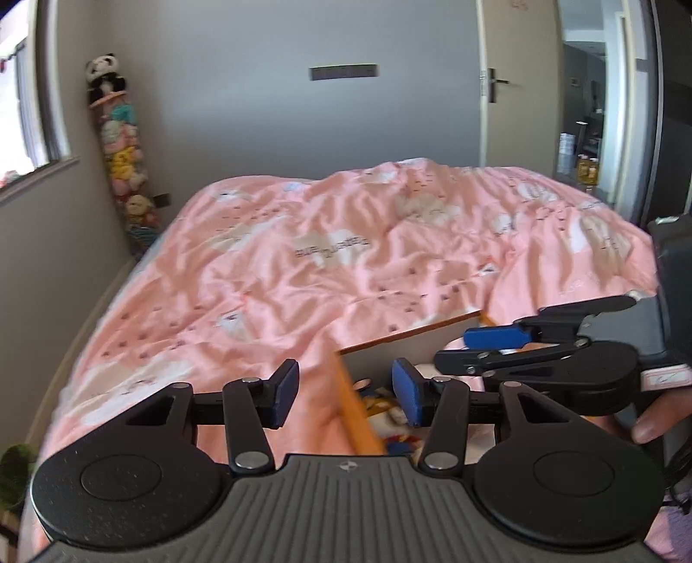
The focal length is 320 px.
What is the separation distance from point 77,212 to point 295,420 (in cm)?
183.7

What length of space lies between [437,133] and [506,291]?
5.871ft

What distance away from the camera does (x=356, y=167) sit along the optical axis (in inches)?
79.88

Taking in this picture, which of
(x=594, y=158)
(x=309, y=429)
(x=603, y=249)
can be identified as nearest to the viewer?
(x=309, y=429)

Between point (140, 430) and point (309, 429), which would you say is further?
point (309, 429)

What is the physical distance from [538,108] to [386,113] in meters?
1.171

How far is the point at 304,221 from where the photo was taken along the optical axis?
2.508 feet

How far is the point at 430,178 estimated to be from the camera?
1.009 m

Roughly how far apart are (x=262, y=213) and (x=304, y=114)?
121.2 cm

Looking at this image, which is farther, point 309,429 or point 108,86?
point 108,86

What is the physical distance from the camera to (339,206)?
2.652 ft

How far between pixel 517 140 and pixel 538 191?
129.5 cm

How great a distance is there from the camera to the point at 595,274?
408 millimetres

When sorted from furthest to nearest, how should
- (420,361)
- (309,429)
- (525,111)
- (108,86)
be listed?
(525,111)
(108,86)
(420,361)
(309,429)

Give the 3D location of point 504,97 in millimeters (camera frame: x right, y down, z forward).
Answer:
(1074, -1317, 1734)

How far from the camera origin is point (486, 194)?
990 mm

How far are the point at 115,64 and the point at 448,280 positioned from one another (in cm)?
224.7

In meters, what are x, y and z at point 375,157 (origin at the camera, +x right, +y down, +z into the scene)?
(0.184, -0.876, 2.004)

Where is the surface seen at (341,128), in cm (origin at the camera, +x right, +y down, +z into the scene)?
(-3.7, -102.8, 188.1)

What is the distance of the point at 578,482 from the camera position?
44mm

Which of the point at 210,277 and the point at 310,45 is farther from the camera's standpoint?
the point at 310,45

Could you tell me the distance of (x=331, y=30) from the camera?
1513 mm

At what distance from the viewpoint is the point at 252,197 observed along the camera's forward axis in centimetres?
108.4
